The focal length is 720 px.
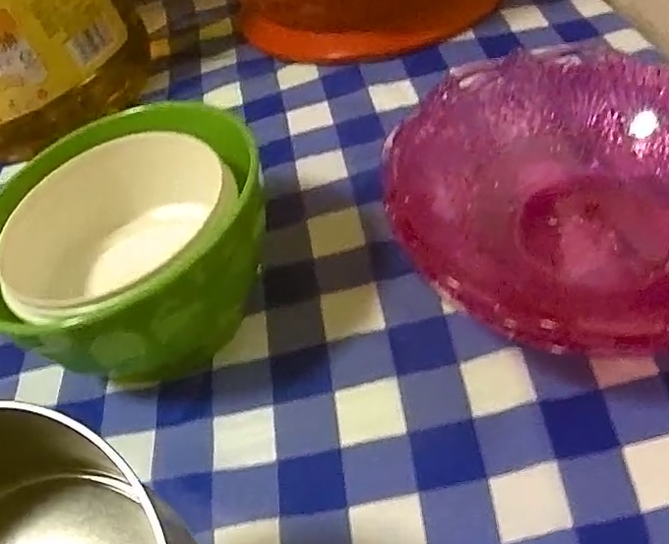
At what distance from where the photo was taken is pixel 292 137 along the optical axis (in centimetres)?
44.5

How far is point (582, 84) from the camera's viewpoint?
351 millimetres

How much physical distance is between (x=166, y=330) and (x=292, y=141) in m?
0.190

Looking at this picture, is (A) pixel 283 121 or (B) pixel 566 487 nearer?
(B) pixel 566 487

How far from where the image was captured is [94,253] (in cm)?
36.9

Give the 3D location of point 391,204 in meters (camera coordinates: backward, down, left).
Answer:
(-0.306, -0.028, -0.024)

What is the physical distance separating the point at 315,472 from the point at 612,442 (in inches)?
4.66

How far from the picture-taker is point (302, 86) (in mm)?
483

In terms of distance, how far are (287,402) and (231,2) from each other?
41.3 centimetres

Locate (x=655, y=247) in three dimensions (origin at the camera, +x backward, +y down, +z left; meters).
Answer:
(-0.312, -0.016, -0.146)

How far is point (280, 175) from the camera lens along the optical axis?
0.422m

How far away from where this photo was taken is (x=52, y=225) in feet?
1.151

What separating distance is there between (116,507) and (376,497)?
11.8 centimetres

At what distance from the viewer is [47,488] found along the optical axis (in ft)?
0.607

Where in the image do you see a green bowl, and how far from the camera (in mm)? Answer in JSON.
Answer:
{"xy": [153, 330], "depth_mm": 282}

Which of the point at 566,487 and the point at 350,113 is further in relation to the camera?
the point at 350,113

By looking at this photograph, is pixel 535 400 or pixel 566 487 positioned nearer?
pixel 566 487

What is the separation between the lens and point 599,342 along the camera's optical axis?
0.242m
